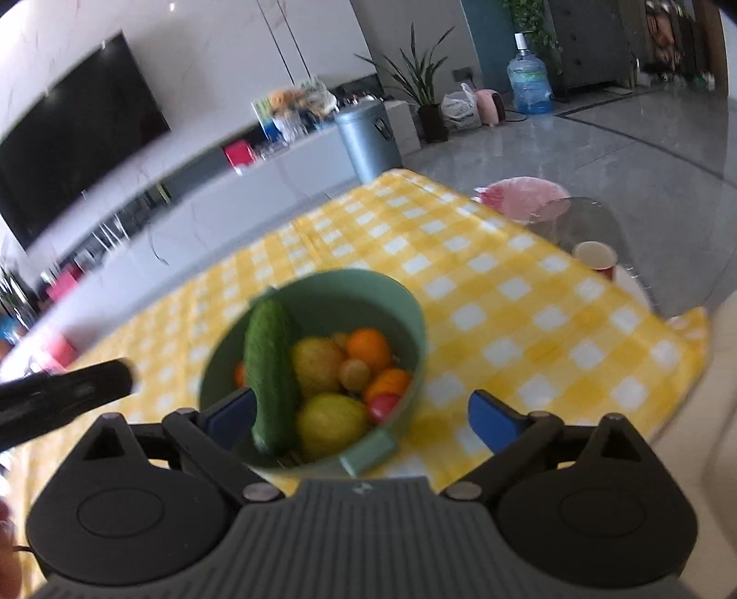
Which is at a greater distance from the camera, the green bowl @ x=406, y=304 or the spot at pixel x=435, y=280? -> Farther: the spot at pixel x=435, y=280
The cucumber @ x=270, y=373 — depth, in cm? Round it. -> The camera is 25 cm from the cucumber @ x=270, y=373.
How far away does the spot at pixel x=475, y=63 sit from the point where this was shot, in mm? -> Looks like 1808 mm.
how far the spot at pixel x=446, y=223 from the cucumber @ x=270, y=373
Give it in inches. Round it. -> Straight line: 13 in.
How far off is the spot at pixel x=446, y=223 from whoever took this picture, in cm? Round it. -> 46 cm.
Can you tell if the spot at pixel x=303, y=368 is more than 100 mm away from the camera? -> yes
